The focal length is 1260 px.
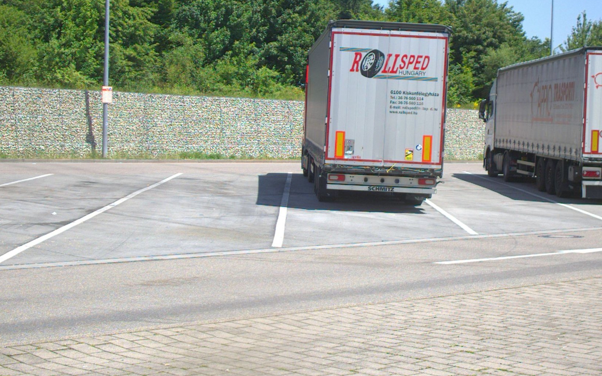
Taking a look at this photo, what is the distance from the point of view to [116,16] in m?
51.9

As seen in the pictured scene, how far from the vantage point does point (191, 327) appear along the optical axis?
9.41 meters

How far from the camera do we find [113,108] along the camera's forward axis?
48968 millimetres

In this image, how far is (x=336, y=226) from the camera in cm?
2293

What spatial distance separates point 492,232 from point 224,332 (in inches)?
571

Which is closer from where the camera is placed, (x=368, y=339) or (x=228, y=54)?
(x=368, y=339)

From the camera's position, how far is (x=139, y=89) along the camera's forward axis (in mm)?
51363

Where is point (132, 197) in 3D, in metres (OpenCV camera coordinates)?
(-3.69, 0.21, 27.63)

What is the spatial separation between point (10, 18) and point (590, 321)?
42146 millimetres

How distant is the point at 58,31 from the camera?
51.8 meters

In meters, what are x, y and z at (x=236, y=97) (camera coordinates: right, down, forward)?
(-2.75, -3.84, 53.42)

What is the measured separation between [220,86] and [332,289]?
43344 millimetres

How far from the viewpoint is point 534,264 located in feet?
54.0

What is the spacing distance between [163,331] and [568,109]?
27.6 metres

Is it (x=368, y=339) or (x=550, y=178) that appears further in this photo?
(x=550, y=178)

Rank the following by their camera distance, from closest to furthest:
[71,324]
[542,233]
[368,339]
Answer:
1. [368,339]
2. [71,324]
3. [542,233]

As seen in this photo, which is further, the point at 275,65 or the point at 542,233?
the point at 275,65

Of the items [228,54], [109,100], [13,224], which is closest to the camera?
[13,224]

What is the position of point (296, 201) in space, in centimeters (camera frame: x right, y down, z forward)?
(-11, 31, 2885)

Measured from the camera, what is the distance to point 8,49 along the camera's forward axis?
48.4m

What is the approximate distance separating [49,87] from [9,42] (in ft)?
9.79

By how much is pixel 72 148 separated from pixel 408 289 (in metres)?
35.6

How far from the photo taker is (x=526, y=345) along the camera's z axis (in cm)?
905
